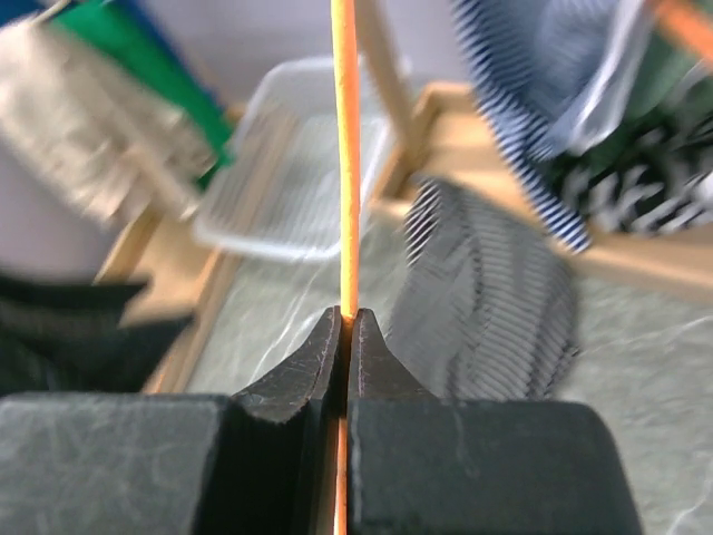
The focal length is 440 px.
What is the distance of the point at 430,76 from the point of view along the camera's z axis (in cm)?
74.4

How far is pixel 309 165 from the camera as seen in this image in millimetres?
764

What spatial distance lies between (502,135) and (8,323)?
453mm

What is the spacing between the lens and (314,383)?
0.085 m

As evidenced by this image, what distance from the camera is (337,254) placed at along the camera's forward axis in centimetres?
55.3

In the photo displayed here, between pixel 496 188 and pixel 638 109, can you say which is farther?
pixel 496 188

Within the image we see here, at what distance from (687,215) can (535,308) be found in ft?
0.560

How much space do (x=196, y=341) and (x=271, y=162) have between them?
12.83 inches

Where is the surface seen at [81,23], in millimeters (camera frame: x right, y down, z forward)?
(-294, -251, 449)

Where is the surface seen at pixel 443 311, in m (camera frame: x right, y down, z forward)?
(0.104, 0.061, 0.578)

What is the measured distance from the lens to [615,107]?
0.308 metres

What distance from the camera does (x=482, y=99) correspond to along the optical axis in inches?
18.48

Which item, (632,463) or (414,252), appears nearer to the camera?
(632,463)

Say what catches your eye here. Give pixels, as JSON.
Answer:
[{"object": "raised orange hanger", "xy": [347, 156]}]

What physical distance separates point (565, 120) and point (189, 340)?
57.6 cm

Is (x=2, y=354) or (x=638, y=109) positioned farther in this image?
(x=638, y=109)

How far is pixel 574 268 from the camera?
0.531 metres

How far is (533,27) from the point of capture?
39.2 cm
